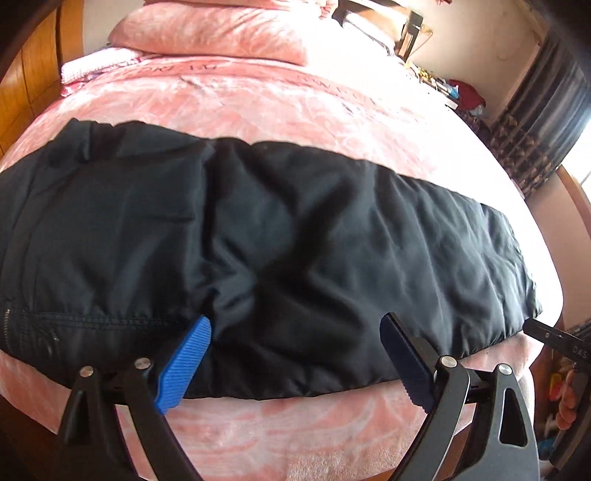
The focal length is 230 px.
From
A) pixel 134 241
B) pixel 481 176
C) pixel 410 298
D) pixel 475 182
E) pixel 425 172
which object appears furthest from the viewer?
pixel 481 176

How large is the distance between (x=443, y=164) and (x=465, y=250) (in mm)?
238

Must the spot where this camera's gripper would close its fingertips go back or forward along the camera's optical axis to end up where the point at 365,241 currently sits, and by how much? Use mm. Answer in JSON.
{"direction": "forward", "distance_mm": 26}

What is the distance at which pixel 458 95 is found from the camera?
1.20 m

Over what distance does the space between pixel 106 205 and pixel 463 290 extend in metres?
0.29

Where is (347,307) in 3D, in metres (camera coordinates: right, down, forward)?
(0.032, 0.034, 0.133)

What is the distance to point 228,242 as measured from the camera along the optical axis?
132mm

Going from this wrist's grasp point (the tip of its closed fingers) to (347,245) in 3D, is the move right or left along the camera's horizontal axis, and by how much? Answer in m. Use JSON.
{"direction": "right", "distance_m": 0.036}

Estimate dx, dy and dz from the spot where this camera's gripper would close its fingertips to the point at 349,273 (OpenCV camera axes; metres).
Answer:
(0.036, -0.021, 0.014)

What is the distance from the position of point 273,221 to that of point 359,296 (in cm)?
7.5

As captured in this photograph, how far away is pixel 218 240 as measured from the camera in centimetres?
13.0

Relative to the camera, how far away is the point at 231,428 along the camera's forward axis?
0.327 feet

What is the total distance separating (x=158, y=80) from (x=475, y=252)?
1.879ft

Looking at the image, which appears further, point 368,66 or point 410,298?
point 368,66

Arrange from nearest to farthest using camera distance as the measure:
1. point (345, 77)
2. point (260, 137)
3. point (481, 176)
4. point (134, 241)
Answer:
point (134, 241)
point (260, 137)
point (481, 176)
point (345, 77)

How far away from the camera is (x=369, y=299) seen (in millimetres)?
140

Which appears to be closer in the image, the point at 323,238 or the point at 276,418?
the point at 276,418

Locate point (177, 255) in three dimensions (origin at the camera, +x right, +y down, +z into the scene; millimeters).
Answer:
(-66, 2, 116)

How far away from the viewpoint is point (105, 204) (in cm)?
10.6

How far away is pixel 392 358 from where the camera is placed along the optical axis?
0.298 ft

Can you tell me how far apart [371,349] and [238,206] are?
12.4 cm

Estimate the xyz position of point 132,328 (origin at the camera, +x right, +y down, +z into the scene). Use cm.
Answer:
(-9.0, 4.2, 9.7)

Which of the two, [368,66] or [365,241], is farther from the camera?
[368,66]

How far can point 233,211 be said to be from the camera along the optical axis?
14.0 centimetres

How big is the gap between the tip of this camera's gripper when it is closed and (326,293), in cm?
2.2

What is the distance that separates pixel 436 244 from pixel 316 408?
0.17 m

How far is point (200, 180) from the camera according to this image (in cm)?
13.7
